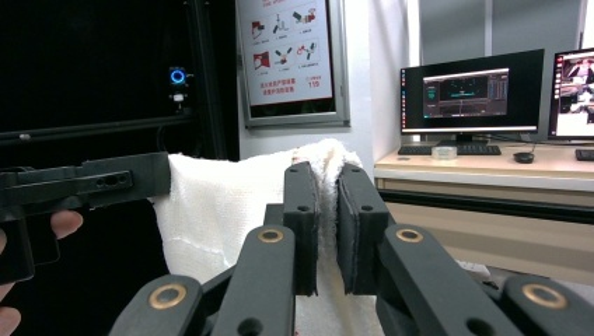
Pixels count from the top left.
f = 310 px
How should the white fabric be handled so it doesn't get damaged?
Hold it gently but firmly and avoid yanking it, so the fabric doesn't snag or tear.
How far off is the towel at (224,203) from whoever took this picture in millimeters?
148mm
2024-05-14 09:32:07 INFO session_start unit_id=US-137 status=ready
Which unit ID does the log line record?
The log line records the unit ID US-137.
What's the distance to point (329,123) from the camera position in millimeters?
1437mm
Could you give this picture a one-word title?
Grasping
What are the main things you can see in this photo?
There are dark gripper jaws, a white cloth, a hand, a framed poster on the wall, and a desk with two monitors, a keyboard and a mouse.
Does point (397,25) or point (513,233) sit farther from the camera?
Point (397,25)
